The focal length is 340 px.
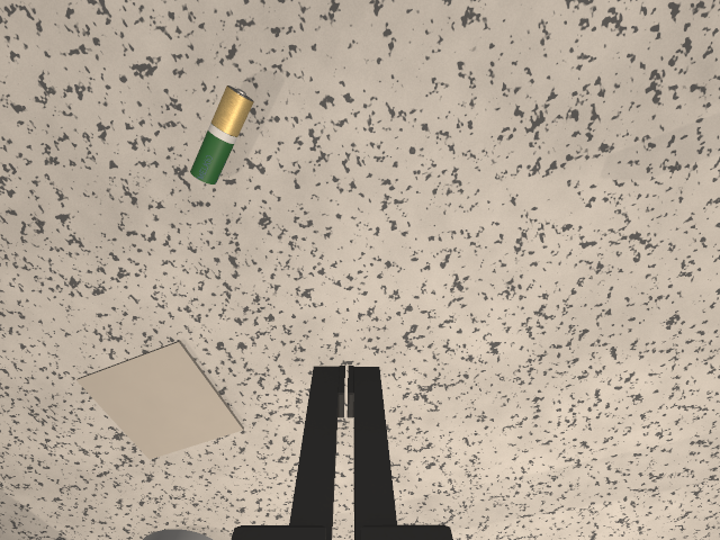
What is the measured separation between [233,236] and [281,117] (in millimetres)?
77

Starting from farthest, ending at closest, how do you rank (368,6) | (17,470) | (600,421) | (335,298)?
(17,470) > (600,421) > (335,298) > (368,6)

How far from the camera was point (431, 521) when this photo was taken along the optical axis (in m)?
0.321

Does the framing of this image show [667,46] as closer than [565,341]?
Yes

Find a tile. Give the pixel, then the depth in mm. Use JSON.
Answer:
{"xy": [162, 401], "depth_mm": 263}

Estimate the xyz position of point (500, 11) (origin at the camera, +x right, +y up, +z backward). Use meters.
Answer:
(0.068, 0.125, -0.167)

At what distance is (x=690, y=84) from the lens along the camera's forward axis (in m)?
0.179

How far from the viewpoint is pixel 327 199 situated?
20.4cm

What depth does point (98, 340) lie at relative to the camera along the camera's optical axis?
9.63 inches

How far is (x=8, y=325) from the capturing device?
0.788ft

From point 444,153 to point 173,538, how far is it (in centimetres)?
40.7

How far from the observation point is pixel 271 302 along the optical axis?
231mm

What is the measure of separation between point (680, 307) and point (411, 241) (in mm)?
188

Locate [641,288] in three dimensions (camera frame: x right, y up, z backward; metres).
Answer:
(0.184, -0.012, -0.225)

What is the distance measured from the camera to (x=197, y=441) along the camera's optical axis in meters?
0.280

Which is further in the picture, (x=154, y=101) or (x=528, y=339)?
(x=528, y=339)

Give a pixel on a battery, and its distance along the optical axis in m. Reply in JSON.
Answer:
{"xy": [222, 135], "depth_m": 0.177}

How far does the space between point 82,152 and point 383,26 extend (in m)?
0.178

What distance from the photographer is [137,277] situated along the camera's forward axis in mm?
225
